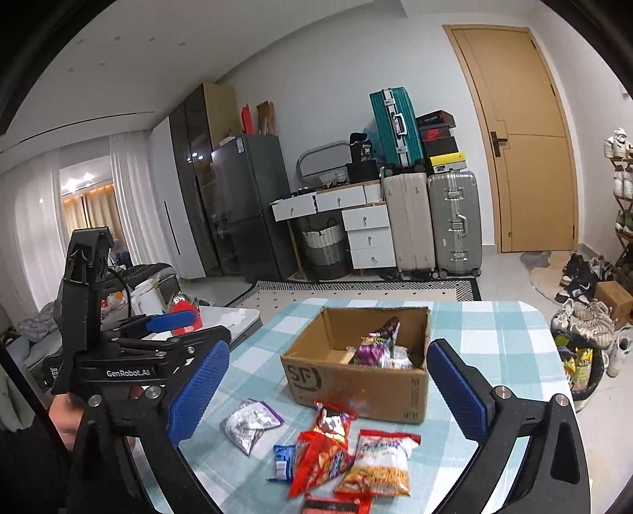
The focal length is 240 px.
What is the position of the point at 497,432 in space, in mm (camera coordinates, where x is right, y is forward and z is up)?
(49, 45, -45)

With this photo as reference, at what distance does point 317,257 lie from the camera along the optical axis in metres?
2.084

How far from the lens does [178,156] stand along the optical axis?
2.365m

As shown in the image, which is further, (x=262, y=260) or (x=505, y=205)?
(x=262, y=260)

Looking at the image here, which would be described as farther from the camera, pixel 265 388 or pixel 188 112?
pixel 188 112

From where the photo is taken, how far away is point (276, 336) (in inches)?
22.98

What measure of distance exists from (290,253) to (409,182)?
4.441 ft

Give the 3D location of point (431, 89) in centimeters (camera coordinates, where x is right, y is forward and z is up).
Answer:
(90.0, 150.9, 160.3)

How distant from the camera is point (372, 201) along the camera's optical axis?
67.66 inches

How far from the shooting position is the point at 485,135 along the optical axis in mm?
1483

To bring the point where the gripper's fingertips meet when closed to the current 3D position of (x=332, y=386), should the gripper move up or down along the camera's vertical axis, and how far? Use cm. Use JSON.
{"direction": "down", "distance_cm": 11.2}

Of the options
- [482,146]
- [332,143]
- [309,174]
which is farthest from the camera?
[309,174]

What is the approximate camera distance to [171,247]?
3025 mm

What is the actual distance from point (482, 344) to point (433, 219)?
4.446 feet

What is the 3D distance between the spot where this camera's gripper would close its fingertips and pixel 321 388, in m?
0.215

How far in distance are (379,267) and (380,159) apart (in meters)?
0.854

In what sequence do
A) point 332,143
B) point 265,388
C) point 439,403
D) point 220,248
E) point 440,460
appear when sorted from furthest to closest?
point 220,248 > point 332,143 > point 265,388 > point 439,403 > point 440,460

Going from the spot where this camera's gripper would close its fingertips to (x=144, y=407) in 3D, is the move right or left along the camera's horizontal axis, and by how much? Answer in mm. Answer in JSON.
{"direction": "left", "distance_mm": 60}

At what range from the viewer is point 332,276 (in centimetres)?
209.3

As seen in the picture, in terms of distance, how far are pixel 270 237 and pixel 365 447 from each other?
83.13 inches

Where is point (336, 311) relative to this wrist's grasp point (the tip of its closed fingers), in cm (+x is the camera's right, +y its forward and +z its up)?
(1.5, 31.7, -3.3)

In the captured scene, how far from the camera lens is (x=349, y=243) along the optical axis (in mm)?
1946

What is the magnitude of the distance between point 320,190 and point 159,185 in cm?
256.0

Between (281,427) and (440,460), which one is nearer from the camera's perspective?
(440,460)

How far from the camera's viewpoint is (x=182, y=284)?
3203mm

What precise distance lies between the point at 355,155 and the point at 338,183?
30.0 centimetres

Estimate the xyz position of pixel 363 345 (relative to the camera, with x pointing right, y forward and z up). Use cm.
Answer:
(5.0, 32.0, -9.7)
